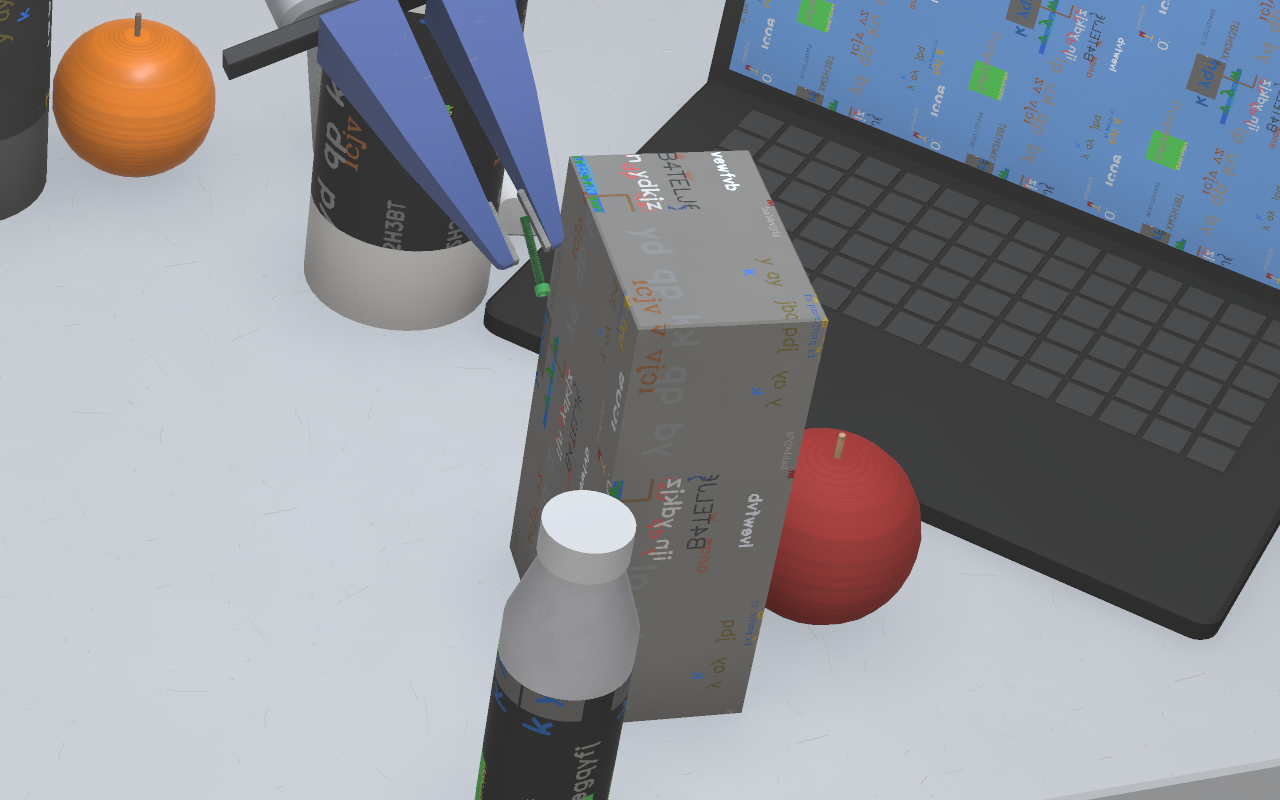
The camera is separated from the box located at (x=676, y=403) by 1.07 metres.
Of the bottle located at (x=564, y=658) and the laptop located at (x=1029, y=266), the one sitting further away is the laptop.
The photo places the point at (x=554, y=21) at a depth of 1.51 metres.
The point at (x=437, y=367) lies at a distance from the bolt located at (x=541, y=286) of about 0.28 metres.
The distance between the lens and the bolt located at (x=541, y=286) is 1.02 metres.
Looking through the camera, the point at (x=919, y=27) is about 1.41 metres away.
Measured point to point, the laptop located at (x=1029, y=266) and the point at (x=554, y=21) are 0.27 metres apart.
